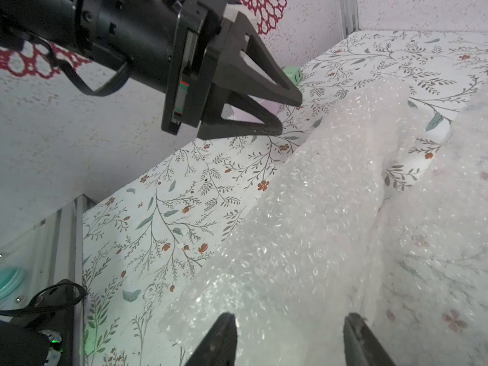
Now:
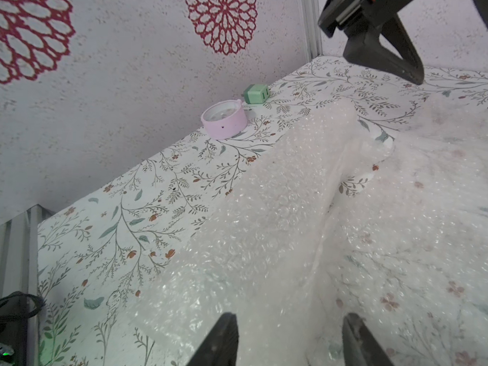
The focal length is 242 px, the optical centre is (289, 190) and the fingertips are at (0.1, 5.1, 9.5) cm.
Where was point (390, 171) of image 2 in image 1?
[449, 159]
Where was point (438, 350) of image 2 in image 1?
out of view
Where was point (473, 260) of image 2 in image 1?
out of view
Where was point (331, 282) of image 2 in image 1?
[380, 291]
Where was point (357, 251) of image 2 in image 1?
[412, 257]
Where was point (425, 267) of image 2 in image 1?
out of view
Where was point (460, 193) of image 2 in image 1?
out of view
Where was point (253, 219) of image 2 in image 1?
[297, 222]
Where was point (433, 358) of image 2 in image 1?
out of view
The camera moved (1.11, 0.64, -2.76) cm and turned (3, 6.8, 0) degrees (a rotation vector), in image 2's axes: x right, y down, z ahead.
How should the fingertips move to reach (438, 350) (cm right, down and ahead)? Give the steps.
Match in image 1: out of view, so can't triangulate
Depth: about 17.8 cm
Right of the camera: about 11.0 cm
Down from the camera: about 11.0 cm
Offset = (right, down, depth) - fingertips = (11.0, 11.0, 17.8) - (0.1, 5.1, 9.5) = (10.9, 5.9, 8.3) cm
Would closing now pinch that exact spot? no
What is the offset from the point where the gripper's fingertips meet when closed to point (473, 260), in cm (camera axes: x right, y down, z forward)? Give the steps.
Match in image 1: out of view, so can't triangulate
Depth: about 21.6 cm
Right of the camera: about 16.4 cm
Down from the camera: about 5.8 cm
Offset = (right, down, depth) - fingertips = (16.4, 5.8, 21.6) - (0.1, 5.1, 9.5) = (16.3, 0.7, 12.1) cm
Would closing now pinch that exact spot? no
